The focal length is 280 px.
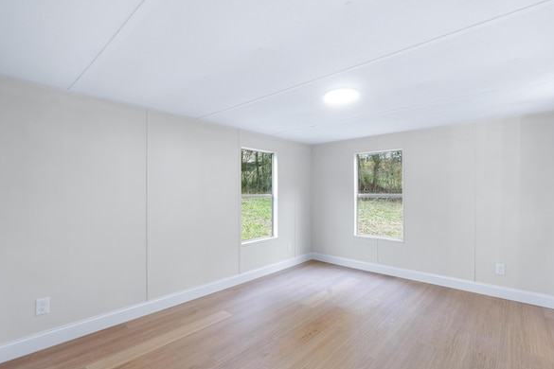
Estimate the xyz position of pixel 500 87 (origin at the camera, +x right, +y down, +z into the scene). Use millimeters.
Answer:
(1892, -821, 2314)

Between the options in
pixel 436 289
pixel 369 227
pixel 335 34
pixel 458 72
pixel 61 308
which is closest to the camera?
pixel 335 34

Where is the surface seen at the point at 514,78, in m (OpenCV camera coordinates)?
(1.83, -0.82, 2.11)

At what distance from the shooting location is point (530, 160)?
315 centimetres

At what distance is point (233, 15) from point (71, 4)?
0.76m

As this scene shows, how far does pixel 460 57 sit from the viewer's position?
178 cm

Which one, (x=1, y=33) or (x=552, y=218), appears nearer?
(x=1, y=33)

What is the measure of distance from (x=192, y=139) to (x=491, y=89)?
308cm

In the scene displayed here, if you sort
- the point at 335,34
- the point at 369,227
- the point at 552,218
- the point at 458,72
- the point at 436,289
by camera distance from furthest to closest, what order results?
the point at 369,227
the point at 436,289
the point at 552,218
the point at 458,72
the point at 335,34

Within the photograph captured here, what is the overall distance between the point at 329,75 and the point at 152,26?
1225 mm

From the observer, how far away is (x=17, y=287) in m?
2.20

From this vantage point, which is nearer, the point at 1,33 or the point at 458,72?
the point at 1,33

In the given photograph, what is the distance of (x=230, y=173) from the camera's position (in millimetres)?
3834

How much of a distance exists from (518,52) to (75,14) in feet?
8.34

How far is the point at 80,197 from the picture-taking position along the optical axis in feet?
8.29

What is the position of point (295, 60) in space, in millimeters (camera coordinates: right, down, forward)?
(128, -834, 1845)

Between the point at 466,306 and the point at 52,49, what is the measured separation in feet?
14.5

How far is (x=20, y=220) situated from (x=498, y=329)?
4301 millimetres

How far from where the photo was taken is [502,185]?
3323 millimetres

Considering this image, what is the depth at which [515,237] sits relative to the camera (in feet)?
10.6

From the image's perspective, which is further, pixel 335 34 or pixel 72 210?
pixel 72 210

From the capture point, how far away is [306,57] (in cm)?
180

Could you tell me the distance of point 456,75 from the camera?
6.78 feet
